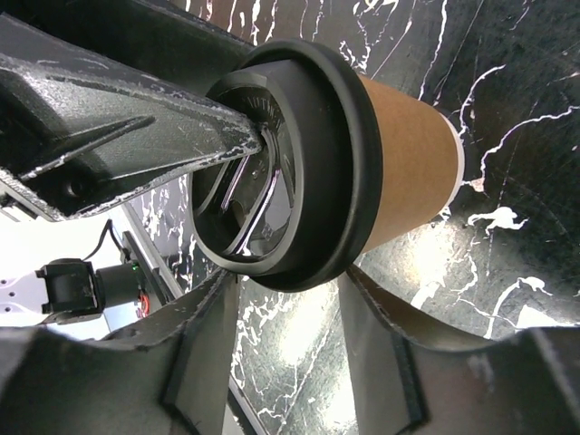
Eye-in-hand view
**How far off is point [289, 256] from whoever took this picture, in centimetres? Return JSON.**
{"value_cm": 10.8}

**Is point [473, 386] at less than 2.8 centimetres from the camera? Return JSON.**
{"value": false}

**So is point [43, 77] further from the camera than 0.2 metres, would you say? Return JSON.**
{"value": false}

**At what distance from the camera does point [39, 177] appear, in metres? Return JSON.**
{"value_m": 0.118}

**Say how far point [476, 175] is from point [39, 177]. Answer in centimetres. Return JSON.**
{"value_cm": 17.5}

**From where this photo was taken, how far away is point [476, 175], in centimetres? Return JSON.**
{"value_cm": 16.1}

